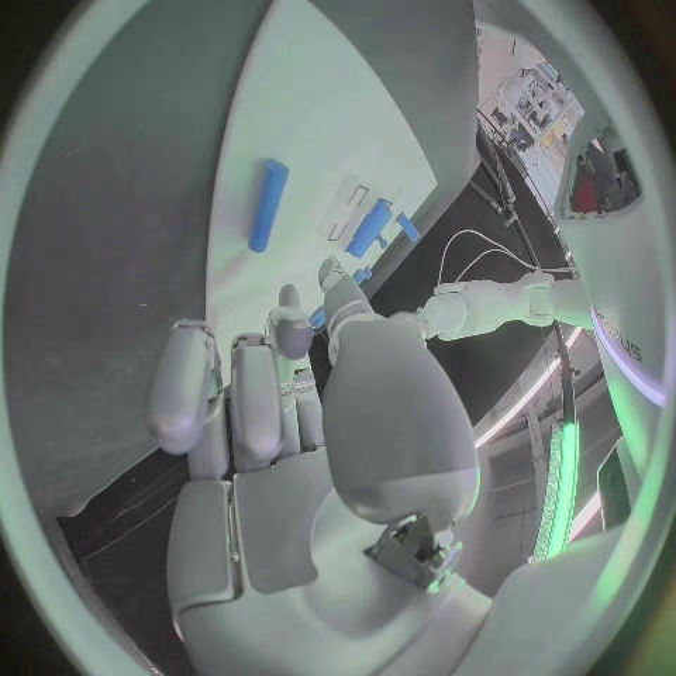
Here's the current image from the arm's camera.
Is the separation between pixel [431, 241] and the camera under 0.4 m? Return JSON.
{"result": false}

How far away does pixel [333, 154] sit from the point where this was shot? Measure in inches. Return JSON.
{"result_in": 4.5}

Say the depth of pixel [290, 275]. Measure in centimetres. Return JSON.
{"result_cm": 20.9}

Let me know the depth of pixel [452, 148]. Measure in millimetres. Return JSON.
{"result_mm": 221}

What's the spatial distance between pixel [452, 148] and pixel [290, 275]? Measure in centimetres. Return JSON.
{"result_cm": 32.0}

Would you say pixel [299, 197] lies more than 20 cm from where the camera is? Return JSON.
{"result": false}

